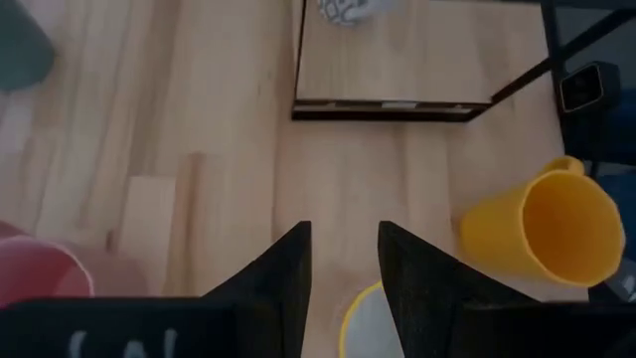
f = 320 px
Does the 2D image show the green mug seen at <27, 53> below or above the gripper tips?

above

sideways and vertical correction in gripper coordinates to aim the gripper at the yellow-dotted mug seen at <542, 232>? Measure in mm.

right 198 millimeters / down 91 millimeters

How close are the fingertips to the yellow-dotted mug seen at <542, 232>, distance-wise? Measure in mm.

~276 millimeters

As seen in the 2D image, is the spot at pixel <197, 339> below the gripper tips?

yes

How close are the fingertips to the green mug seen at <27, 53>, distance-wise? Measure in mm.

~351 millimeters

